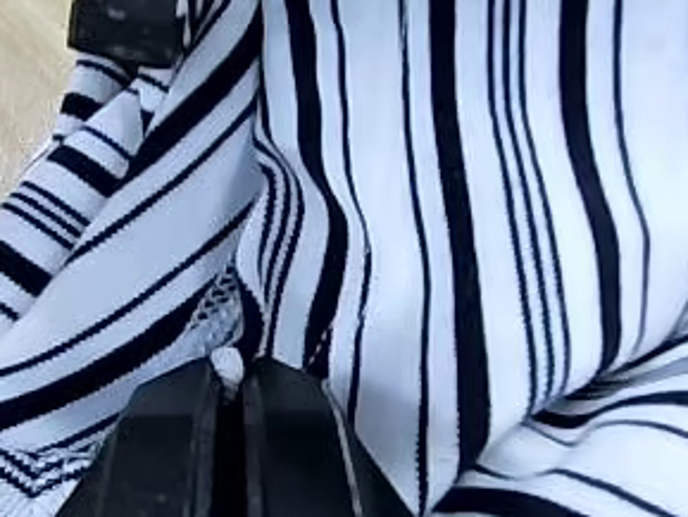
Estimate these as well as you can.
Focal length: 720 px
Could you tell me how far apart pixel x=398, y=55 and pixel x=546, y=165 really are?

Approximately 1.0 inches.

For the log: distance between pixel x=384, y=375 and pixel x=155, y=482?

Approximately 1.5 inches.

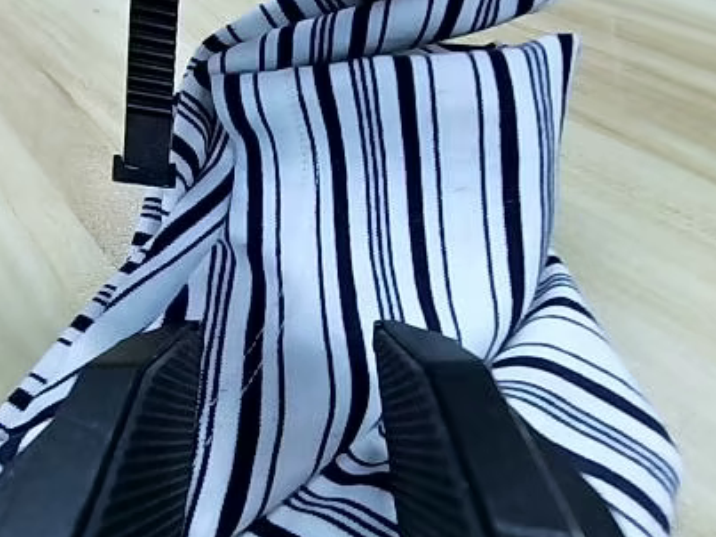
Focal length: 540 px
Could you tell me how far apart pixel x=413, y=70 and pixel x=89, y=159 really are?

Approximately 6.2 inches.

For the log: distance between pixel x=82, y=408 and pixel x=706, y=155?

Approximately 7.7 inches.

